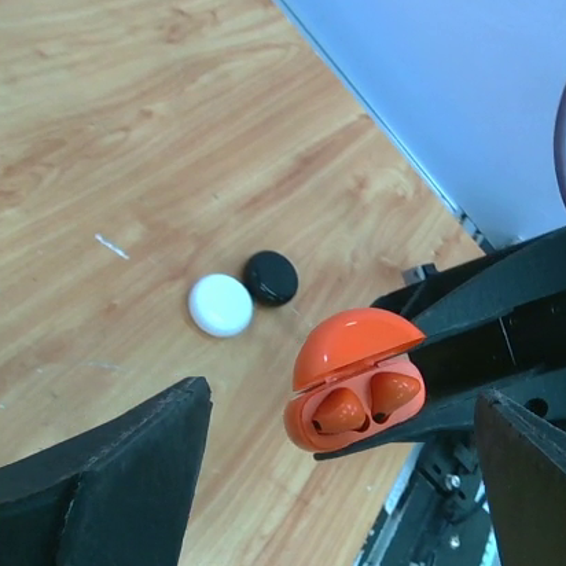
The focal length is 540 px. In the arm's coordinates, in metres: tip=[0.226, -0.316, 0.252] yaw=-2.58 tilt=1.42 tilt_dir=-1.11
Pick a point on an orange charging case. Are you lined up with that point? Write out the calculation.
Orange charging case: pixel (356, 382)
Spot straight below the gripper: (298, 413)
Gap right in the picture ≈ 0.017 m
Gap up in the picture ≈ 0.013 m
Picture right, in the arm's axes = (cos(yaw), sin(yaw)) = (cos(-2.58), sin(-2.58)) = (-0.846, -0.533)
Picture up, in the arm's axes = (-sin(yaw), cos(yaw)) = (0.533, -0.846)
Move = gap right × picture right + gap up × picture up = 0.017 × (-0.846, -0.533) + 0.013 × (0.533, -0.846) = (-0.007, -0.020) m
New position = tip + move = (0.226, -0.316) + (-0.007, -0.020) = (0.219, -0.336) m
Length of the move = √((-0.007)² + (-0.020)²) = 0.021 m
Lined up (within 0.02 m)? 0.021 ≥ 0.02, so no
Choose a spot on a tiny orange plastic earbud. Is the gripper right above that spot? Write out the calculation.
Tiny orange plastic earbud: pixel (393, 389)
Spot straight below the gripper: (298, 413)
Gap right in the picture ≈ 0.030 m
Gap up in the picture ≈ 0.012 m
Picture right, in the arm's axes = (cos(yaw), sin(yaw)) = (cos(-2.58), sin(-2.58)) = (-0.846, -0.533)
Picture up, in the arm's axes = (-sin(yaw), cos(yaw)) = (0.533, -0.846)
Move = gap right × picture right + gap up × picture up = 0.030 × (-0.846, -0.533) + 0.012 × (0.533, -0.846) = (-0.019, -0.026) m
New position = tip + move = (0.226, -0.316) + (-0.019, -0.026) = (0.207, -0.342) m
Length of the move = √((-0.019)² + (-0.026)²) = 0.032 m
Lined up (within 0.02 m)? 0.032 ≥ 0.02, so no
